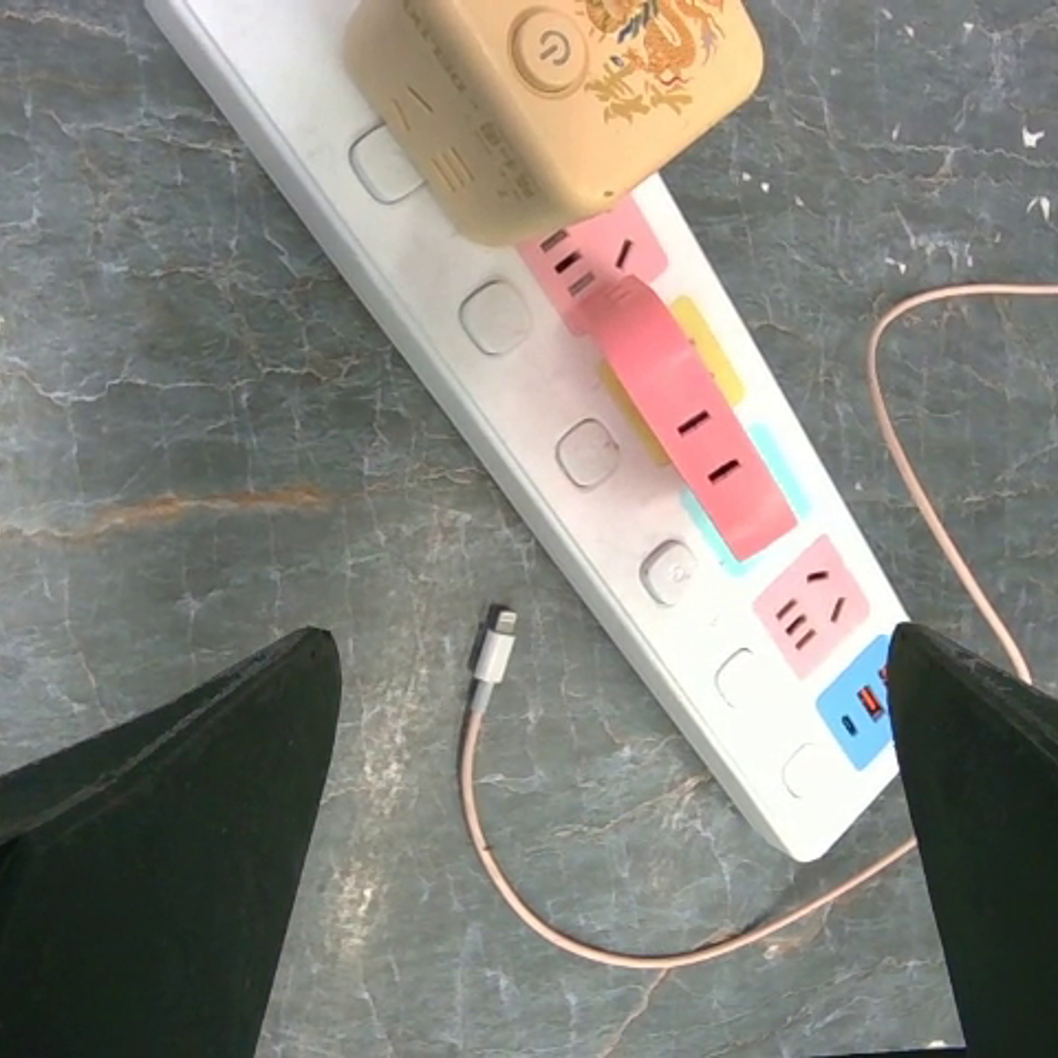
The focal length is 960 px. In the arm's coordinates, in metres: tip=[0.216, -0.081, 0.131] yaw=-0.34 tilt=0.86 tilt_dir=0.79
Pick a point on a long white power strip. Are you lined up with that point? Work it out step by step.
Long white power strip: pixel (752, 638)
Where the gripper would land, going straight down: (407, 548)
Error right in the image ≈ 0.093 m
Error up in the image ≈ -0.029 m
Image right, in the arm's axes = (cos(yaw), sin(yaw)) = (cos(-0.34), sin(-0.34)) = (0.943, -0.333)
Image up, in the arm's axes = (-sin(yaw), cos(yaw)) = (0.333, 0.943)
Move = error right × image right + error up × image up = 0.093 × (0.943, -0.333) + (-0.029) × (0.333, 0.943) = (0.078, -0.058) m
Goal = tip + move = (0.216, -0.081) + (0.078, -0.058) = (0.294, -0.139) m
Length of the move = √(0.078² + (-0.058)²) = 0.097 m
Lined up (within 0.02 m)? 0.097 ≥ 0.02, so no
